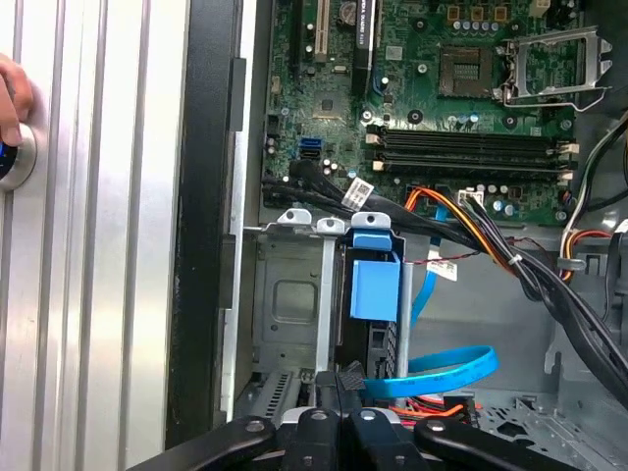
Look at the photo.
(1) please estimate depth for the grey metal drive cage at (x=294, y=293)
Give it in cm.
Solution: 33.2 cm from the camera.
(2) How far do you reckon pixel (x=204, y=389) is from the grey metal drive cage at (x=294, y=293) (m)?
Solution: roughly 0.173 m
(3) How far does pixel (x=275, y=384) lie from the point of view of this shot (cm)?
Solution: About 29.0 cm.
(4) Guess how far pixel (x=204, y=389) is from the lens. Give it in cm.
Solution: 16.2 cm.
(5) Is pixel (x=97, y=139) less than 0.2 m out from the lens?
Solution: no
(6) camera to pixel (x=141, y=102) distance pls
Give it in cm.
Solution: The depth is 34.5 cm.
